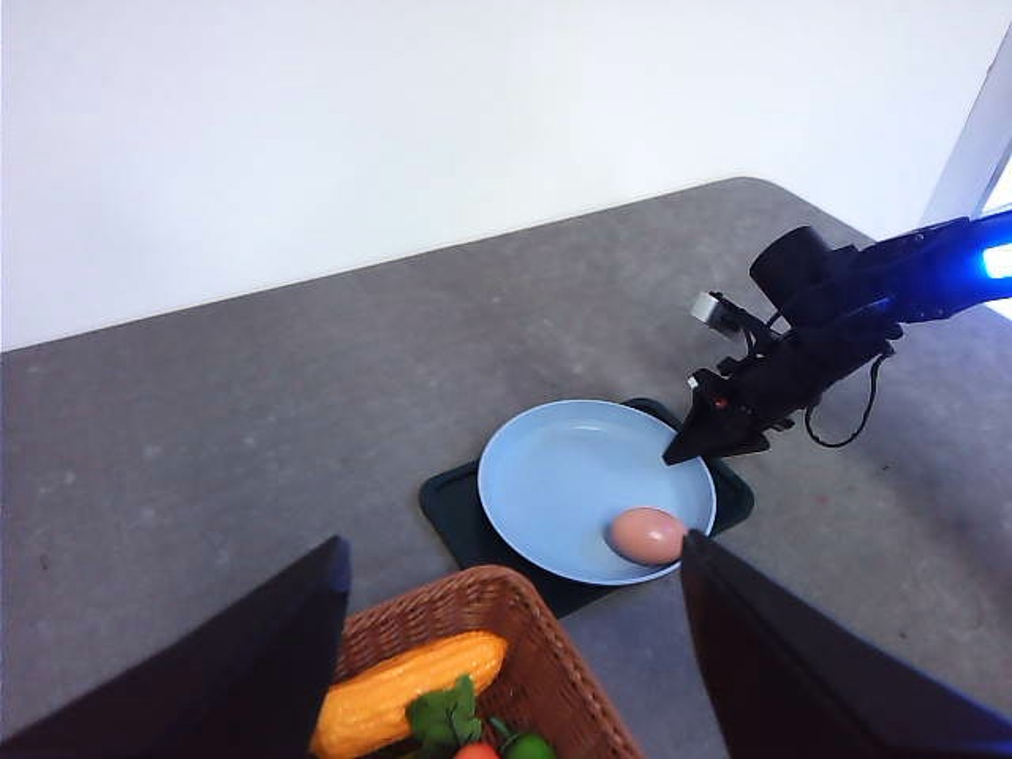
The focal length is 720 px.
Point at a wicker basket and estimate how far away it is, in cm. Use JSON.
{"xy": [546, 691], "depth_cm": 47.1}
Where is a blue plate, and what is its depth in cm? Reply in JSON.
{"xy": [566, 465], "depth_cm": 67.0}
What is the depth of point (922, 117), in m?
1.357
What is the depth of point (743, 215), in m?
1.103
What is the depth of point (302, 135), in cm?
76.1
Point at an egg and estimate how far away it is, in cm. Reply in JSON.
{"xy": [644, 533], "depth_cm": 58.5}
